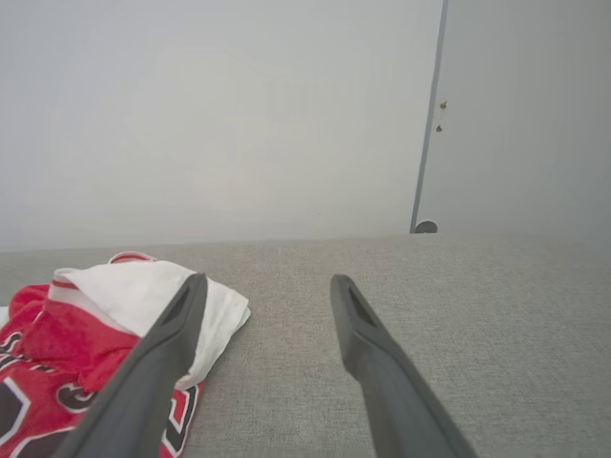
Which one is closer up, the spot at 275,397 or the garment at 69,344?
The garment at 69,344.
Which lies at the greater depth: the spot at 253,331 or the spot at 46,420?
The spot at 253,331.
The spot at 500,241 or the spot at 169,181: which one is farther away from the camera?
The spot at 169,181.
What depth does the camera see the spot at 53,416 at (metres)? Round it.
0.14 meters.
